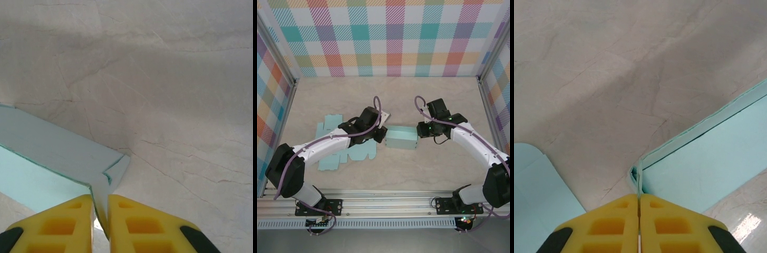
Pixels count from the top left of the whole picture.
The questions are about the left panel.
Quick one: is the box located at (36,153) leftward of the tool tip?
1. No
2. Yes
2.
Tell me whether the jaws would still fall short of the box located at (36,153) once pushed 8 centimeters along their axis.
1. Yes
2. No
2.
